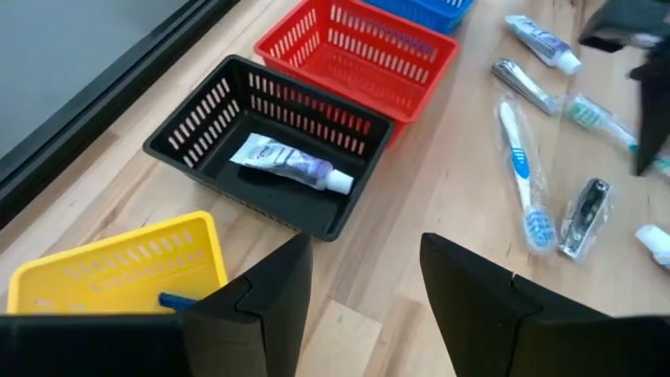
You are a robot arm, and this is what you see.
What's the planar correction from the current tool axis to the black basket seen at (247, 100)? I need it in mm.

94 mm to the left; 28 mm up

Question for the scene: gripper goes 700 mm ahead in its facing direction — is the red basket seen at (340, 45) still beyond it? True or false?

false

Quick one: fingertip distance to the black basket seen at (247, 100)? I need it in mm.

244 mm

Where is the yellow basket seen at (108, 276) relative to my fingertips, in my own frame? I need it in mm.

160 mm to the left; 72 mm down; 90 mm forward

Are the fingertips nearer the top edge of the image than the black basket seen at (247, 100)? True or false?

false

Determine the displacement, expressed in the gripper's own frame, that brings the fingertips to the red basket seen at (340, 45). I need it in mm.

8 mm to the left; 78 mm up; 289 mm forward

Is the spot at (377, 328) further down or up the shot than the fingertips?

down

